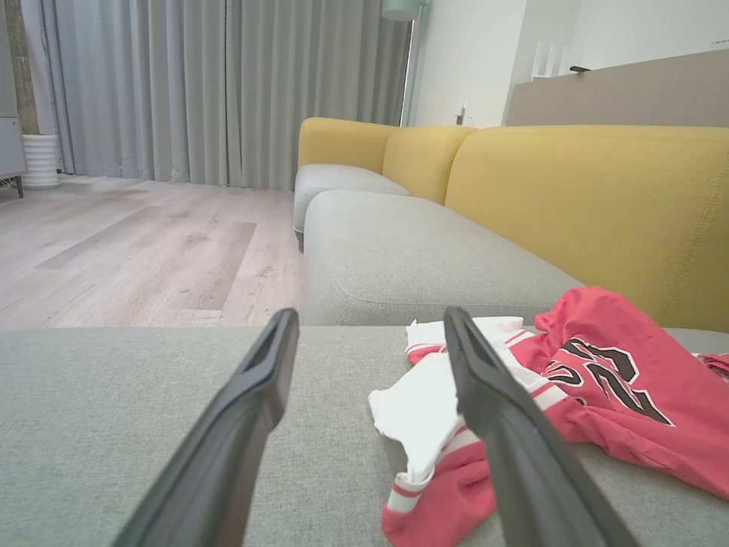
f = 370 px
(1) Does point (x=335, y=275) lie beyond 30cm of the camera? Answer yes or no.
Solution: Yes
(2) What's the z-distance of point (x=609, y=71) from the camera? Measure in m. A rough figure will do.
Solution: 1.19m
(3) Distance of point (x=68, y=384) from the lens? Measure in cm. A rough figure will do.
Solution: 28cm
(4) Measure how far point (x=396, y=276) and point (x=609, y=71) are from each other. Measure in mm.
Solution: 1135mm
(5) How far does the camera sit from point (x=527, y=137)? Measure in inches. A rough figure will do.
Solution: 45in
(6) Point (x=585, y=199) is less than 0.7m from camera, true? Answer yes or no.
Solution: No
